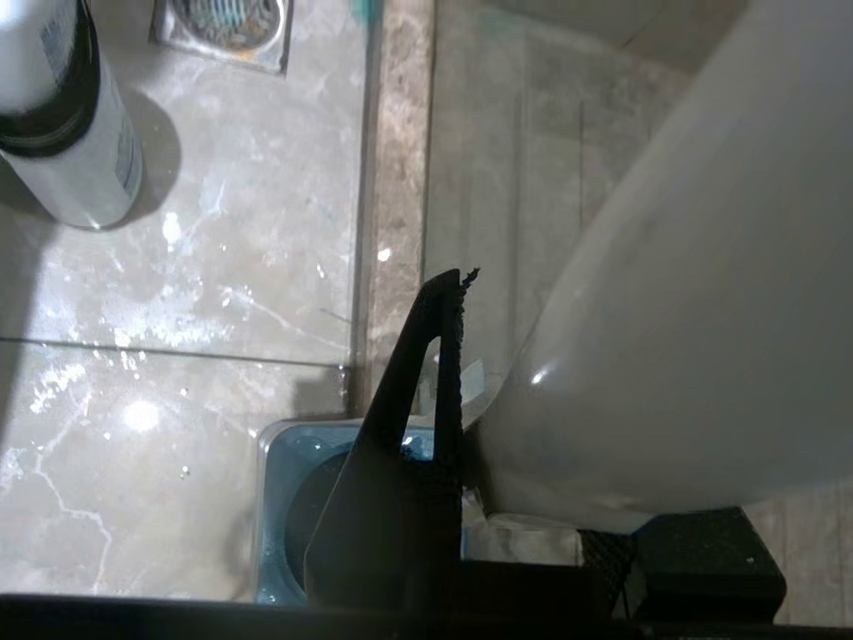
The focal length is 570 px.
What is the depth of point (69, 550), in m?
0.386
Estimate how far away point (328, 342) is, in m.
0.484
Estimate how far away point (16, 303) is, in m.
0.405
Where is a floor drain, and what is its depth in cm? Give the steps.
Pixel: (219, 26)
Endpoints: (150, 37), (288, 37)
Size in pixels = 288 - 150 = 138 px
True size: about 11.3 cm
Depth = focal length * true size / size in pixels = 570 * 11.3 / 138 = 46.7 cm
